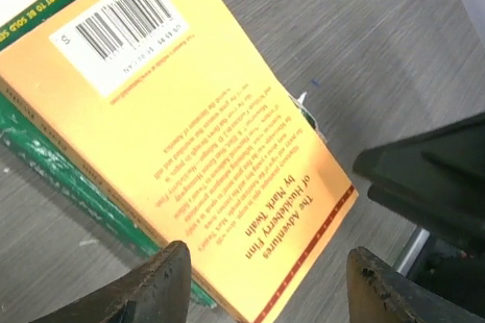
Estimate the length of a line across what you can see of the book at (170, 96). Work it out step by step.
Physical size ≈ 17.4 cm
Opposite edges: (74, 2), (324, 247)
Apparent size = √((324 − 74)² + (247 − 2)²) = 350 px
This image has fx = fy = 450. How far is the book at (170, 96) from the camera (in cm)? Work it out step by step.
Depth = focal length × physical size / apparent size = 450 × 17.4 / 350 = 22.4 cm
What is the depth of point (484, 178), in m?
0.206
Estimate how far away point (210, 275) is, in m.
0.220
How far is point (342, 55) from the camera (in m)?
0.356
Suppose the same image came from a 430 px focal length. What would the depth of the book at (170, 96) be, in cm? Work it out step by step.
Depth = focal length × physical size / apparent size = 430 × 17.4 / 350 = 21.4 cm
